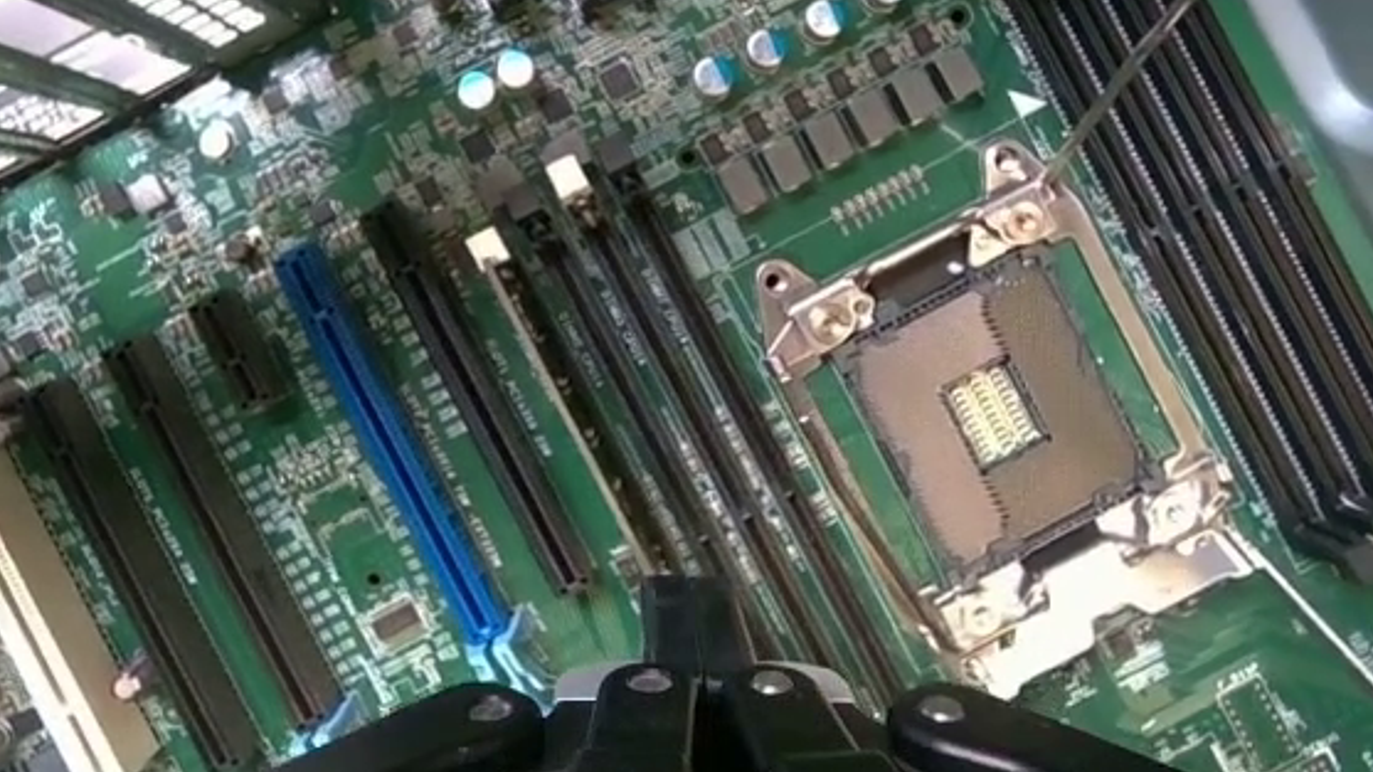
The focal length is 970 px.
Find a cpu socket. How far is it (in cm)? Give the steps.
Position in the image: (1006, 422)
Edges: (908, 246), (1103, 625)
Size in pixels = sqrt((1103 - 908)**2 + (625 - 246)**2) = 426 px
Actual size ~ 8.8 cm
Depth = focal length * actual size / size in pixels = 970 * 8.8 / 426 = 20.0 cm
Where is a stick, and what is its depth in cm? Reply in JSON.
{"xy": [565, 415], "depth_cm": 20.6}
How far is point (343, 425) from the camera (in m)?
0.21
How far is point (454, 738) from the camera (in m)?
0.09
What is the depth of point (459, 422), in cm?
21.0
